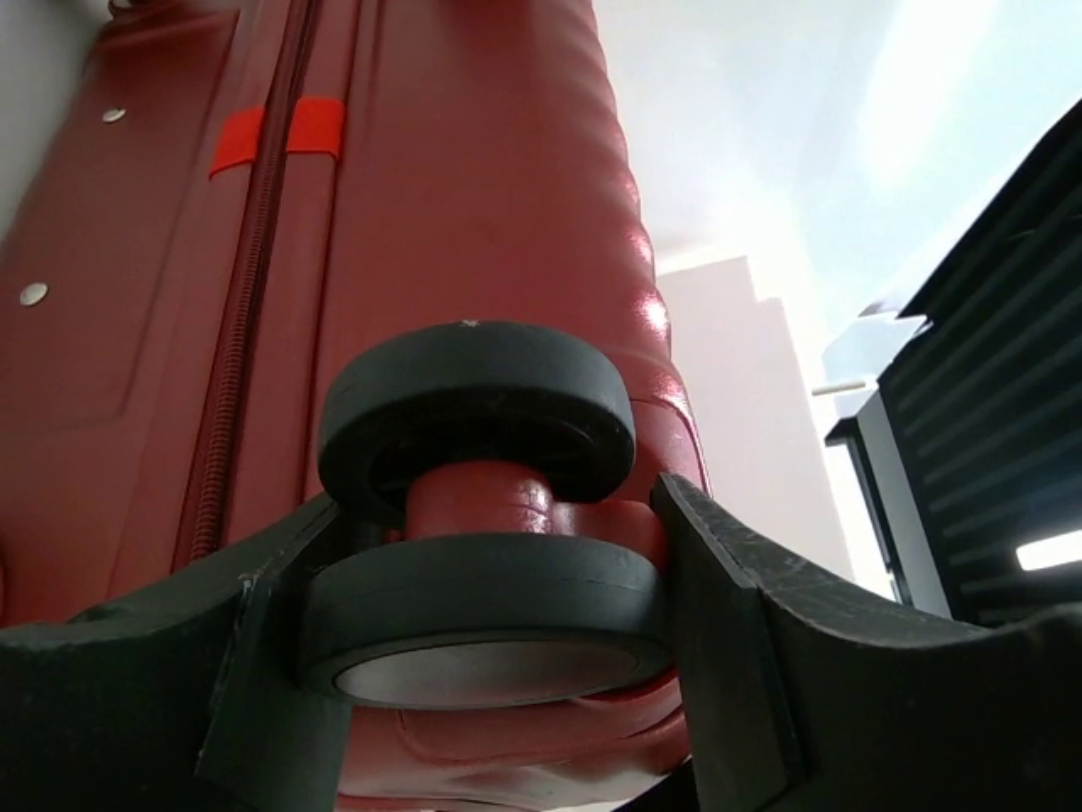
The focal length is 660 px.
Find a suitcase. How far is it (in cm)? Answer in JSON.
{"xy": [230, 170], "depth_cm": 26.2}
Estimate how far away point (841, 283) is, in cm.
121.2
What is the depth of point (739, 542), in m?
0.100
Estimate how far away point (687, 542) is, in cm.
11.5
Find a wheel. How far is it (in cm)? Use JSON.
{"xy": [467, 389], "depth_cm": 9.7}
